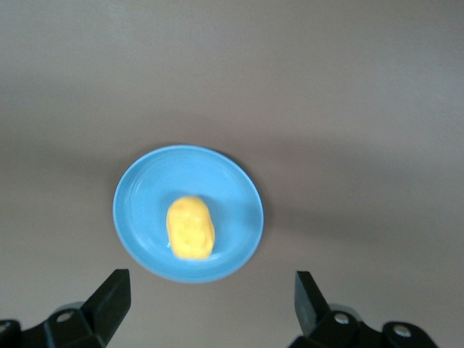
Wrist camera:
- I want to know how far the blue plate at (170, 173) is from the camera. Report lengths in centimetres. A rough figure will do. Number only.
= 37
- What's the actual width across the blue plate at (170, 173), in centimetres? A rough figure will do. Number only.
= 20
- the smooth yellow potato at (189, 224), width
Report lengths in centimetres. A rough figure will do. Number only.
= 6
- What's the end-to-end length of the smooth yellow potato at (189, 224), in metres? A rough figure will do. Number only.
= 0.08
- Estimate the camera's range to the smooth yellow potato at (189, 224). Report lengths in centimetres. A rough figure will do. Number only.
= 34
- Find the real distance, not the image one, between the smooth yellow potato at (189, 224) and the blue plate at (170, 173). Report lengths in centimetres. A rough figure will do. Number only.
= 7
